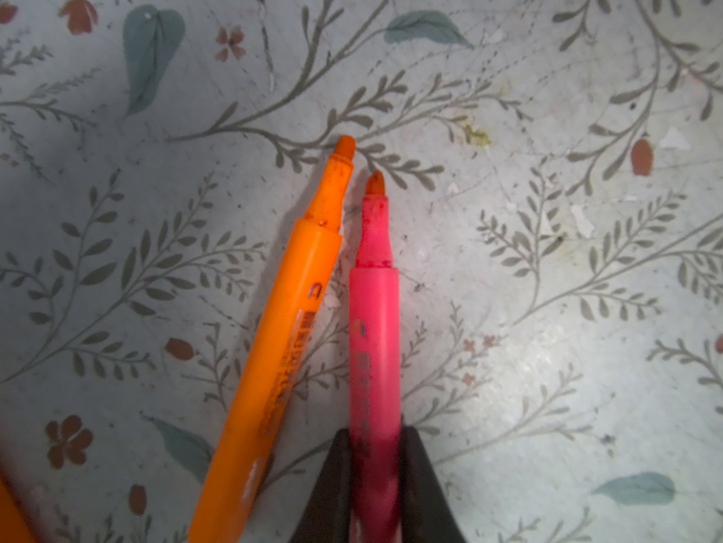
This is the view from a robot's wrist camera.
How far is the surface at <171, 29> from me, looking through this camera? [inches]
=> The depth is 3.9in.
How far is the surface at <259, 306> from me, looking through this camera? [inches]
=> The depth is 4.0in.
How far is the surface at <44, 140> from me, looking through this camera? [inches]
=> The depth is 4.1in.
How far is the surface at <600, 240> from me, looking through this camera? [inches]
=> The depth is 3.6in.
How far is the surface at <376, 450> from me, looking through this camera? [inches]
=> The depth is 3.2in.
